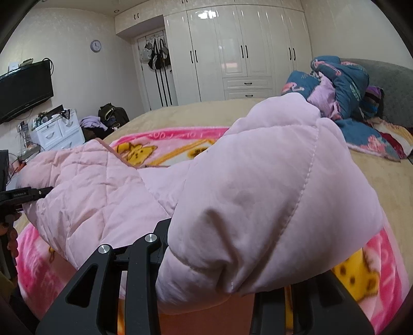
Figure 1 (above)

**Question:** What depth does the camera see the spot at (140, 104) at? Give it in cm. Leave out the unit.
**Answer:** 307

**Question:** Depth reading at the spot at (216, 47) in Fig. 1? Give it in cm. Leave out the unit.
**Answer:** 191

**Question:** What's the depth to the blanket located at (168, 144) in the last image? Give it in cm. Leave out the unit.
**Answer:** 62

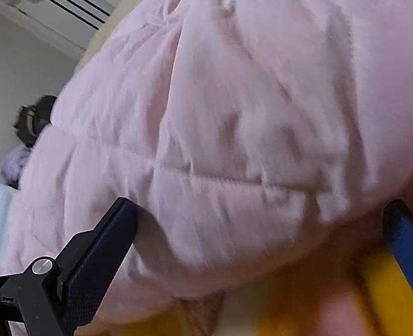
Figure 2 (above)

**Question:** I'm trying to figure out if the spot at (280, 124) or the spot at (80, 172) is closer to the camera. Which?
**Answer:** spot at (280, 124)

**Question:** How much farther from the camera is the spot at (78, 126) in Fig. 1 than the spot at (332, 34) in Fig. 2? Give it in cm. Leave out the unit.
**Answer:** 118

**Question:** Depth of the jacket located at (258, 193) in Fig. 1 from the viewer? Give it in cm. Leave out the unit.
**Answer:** 5

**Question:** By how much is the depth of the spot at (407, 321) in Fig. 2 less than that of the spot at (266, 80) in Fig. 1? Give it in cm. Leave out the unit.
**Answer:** 202

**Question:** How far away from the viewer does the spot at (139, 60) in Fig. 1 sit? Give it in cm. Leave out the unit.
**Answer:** 258

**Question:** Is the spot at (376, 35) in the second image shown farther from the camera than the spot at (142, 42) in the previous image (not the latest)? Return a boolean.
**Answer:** false

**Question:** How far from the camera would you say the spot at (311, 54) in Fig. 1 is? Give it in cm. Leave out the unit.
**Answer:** 165

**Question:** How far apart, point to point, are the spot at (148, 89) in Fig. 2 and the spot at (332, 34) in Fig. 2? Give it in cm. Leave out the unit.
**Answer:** 7

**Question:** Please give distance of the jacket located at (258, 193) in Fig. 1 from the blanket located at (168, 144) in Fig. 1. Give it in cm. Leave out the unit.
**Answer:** 60

